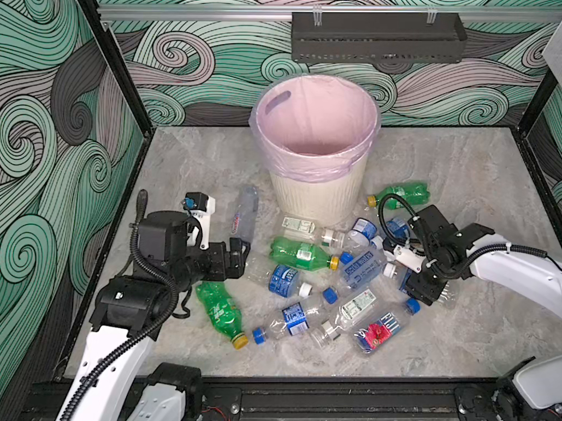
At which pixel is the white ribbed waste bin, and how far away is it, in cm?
(311, 204), 91.8 cm
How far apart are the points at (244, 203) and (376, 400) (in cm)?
52.9
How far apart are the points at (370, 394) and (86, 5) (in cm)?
106.3
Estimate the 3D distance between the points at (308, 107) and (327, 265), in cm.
38.3
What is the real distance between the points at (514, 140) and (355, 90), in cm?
59.8
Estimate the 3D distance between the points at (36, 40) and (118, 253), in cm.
50.8
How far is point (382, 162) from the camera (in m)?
1.153
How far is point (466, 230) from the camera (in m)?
0.665
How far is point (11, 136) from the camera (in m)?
0.729
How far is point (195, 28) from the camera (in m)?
1.022
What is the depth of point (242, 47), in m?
1.065
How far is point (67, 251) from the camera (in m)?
0.892
